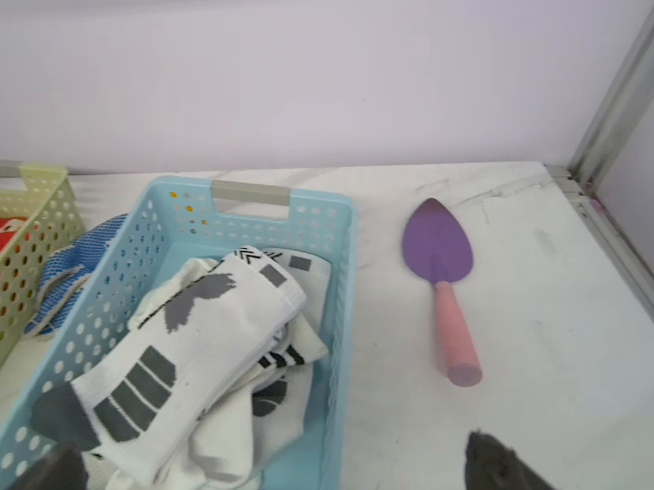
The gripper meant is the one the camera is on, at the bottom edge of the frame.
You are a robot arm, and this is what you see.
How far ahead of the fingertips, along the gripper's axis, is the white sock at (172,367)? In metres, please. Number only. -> 0.148
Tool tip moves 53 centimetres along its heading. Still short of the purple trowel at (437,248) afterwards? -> no
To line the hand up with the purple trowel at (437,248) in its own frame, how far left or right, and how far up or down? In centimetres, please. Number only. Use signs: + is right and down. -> (17.7, 11.8)
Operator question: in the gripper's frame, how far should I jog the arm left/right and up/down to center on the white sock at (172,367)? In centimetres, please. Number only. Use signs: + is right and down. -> (-7.0, 11.7)
